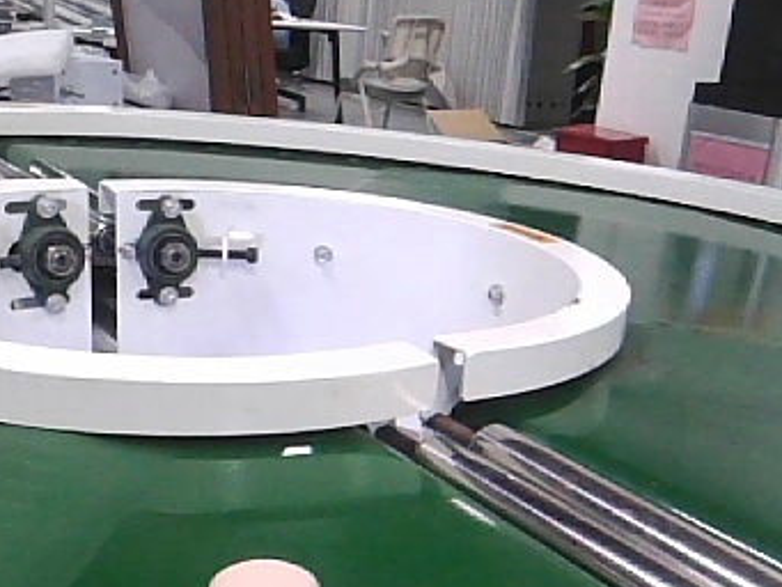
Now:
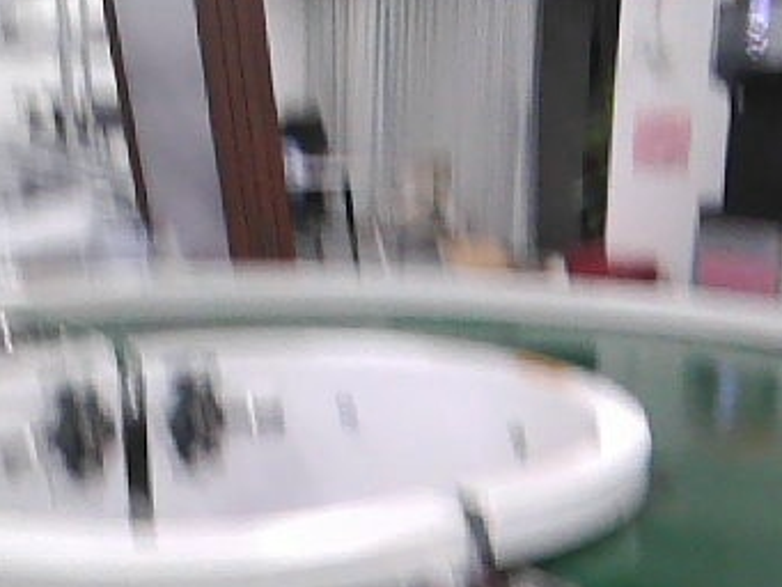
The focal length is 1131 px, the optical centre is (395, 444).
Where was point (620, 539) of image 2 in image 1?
[589, 394]
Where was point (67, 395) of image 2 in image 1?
[33, 219]
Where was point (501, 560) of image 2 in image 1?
[468, 398]
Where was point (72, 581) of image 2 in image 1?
[31, 391]
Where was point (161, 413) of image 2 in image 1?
[131, 247]
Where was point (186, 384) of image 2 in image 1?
[159, 222]
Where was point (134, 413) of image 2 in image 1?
[102, 243]
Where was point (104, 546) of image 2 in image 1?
[65, 360]
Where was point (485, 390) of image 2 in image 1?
[462, 245]
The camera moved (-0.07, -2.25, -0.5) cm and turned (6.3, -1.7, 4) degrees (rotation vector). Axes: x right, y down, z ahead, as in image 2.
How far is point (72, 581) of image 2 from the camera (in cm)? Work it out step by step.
Same point in image 1: (31, 391)
Lens distortion: small
Corrected for the turn = (31, 391) rotated by (-6.3, 1.7, -4) degrees = (69, 540)
Shift in y = 540 - 581 = -41 px
Pixels from centre = 540 - 444 = 96 px
Depth = (focal length × move down - pixels from centre × move ahead) / shift = (1131 × (-2.25) - 96 × (-0.5)) / (-41) = (-2544.75 - (-48)) / (-41) = -2496.75 / (-41) = 60.9 cm
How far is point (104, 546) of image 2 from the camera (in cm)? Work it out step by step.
Same point in image 1: (65, 360)
Lens distortion: small
Corrected for the turn = (65, 360) rotated by (-6.3, 1.7, -4) degrees = (101, 506)
Shift in y = 506 - 546 = -40 px
Pixels from centre = 506 - 444 = 62 px
Depth = (focal length × move down - pixels from centre × move ahead) / shift = (1131 × (-2.25) - 62 × (-0.5)) / (-40) = (-2544.75 - (-31)) / (-40) = -2513.75 / (-40) = 62.8 cm
